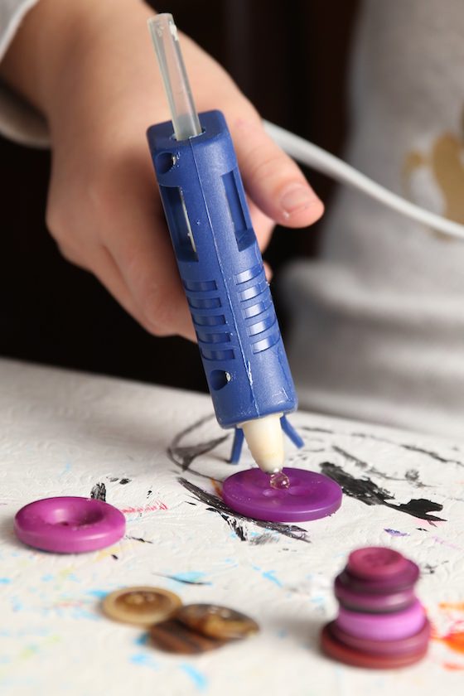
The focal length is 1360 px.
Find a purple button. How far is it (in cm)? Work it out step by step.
Location: (282, 500)
Endpoints: (222, 493), (340, 498)
Span in the image = √((340 − 222)² + (498 − 493)²) = 118 px
Real span ≈ 3.8 cm
Depth = focal length × real span ÷ span in the image = 1360 × 3.8 ÷ 118 = 43.8 cm
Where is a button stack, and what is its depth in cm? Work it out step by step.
Location: (377, 612)
Endpoints: (375, 668), (379, 547)
Span in the image = √((379 − 375)² + (668 − 547)²) = 121 px
Real span ≈ 3.1 cm
Depth = focal length × real span ÷ span in the image = 1360 × 3.1 ÷ 121 = 34.8 cm
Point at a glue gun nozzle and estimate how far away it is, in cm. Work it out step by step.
Location: (266, 442)
Endpoints: (260, 418), (273, 473)
Span in the image = √((273 − 260)² + (473 − 418)²) = 57 px
Real span ≈ 1.8 cm
Depth = focal length × real span ÷ span in the image = 1360 × 1.8 ÷ 57 = 42.9 cm
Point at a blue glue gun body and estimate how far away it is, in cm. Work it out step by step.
Location: (222, 273)
Endpoints: (170, 121), (259, 417)
Span in the image = √((259 − 170)² + (417 − 121)²) = 309 px
Real span ≈ 9.7 cm
Depth = focal length × real span ÷ span in the image = 1360 × 9.7 ÷ 309 = 42.7 cm
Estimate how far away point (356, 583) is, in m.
0.348
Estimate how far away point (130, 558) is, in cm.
39.8
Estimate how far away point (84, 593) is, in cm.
37.8
